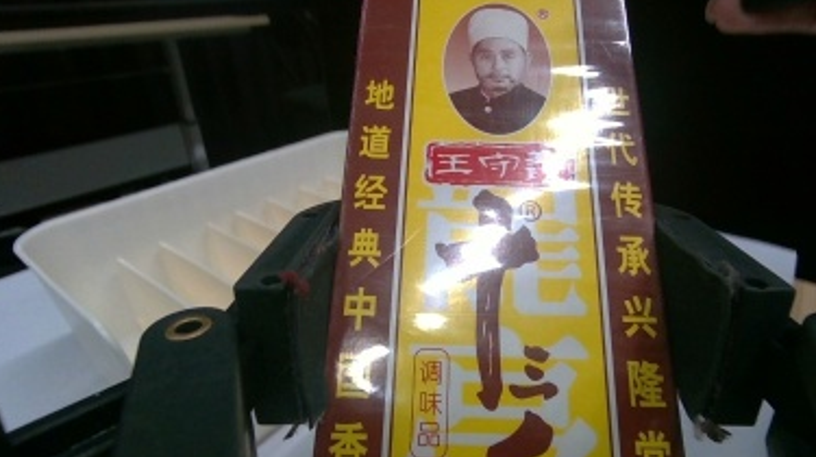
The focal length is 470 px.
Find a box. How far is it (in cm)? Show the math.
Location: (499, 357)
Edge pixels: (342, 225), (651, 225)
Size in pixels = 651 − 342 = 309 px
Physical size ≈ 5.1 cm
Depth = focal length × physical size / size in pixels = 470 × 5.1 / 309 = 7.8 cm
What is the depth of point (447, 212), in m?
0.079
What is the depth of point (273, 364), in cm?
6.4
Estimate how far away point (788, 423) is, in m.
0.058
